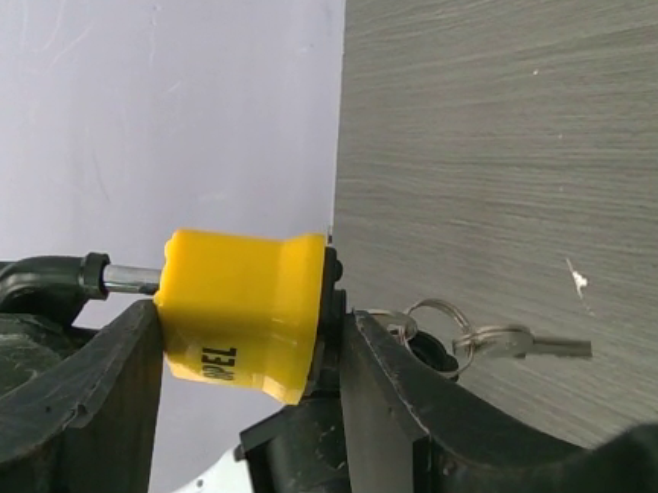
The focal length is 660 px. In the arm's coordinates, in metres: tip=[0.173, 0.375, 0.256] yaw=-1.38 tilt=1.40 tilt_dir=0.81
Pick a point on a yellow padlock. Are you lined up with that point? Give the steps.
Yellow padlock: at (244, 314)
Going straight down, the gripper lands: right of the image
Gap right in the image ≈ 0.015 m (measured in the arm's xy plane; from this camera angle, the point appears left of the landing spot)
Gap up in the image ≈ 0.002 m
Image right, in the arm's axes = (cos(yaw), sin(yaw)) = (cos(-1.38), sin(-1.38)) = (0.190, -0.982)
Image up, in the arm's axes = (-sin(yaw), cos(yaw)) = (0.982, 0.190)
Move = gap right * image right + gap up * image up = 0.015 * (0.190, -0.982) + 0.002 * (0.982, 0.190) = (0.005, -0.014) m
New position = tip + move = (0.173, 0.375) + (0.005, -0.014) = (0.178, 0.361) m
Distance to move = sqrt(0.005^2 + (-0.014)^2) = 0.015 m
Lined up (within 0.02 m)? 0.015 < 0.02, so yes
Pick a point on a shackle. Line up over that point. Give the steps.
Shackle: at (49, 282)
Going straight down, the gripper lands: right of the image
Gap right in the image ≈ -0.015 m
Gap up in the image ≈ 0.009 m
Image right, in the arm's axes = (cos(yaw), sin(yaw)) = (cos(-1.38), sin(-1.38)) = (0.190, -0.982)
Image up, in the arm's axes = (-sin(yaw), cos(yaw)) = (0.982, 0.190)
Move = gap right * image right + gap up * image up = -0.015 * (0.190, -0.982) + 0.009 * (0.982, 0.190) = (0.006, 0.016) m
New position = tip + move = (0.173, 0.375) + (0.006, 0.016) = (0.179, 0.391) m
Distance to move = sqrt(0.006^2 + 0.016^2) = 0.017 m
Lined up before the move (within 0.02 m)? 0.017 < 0.02, so yes
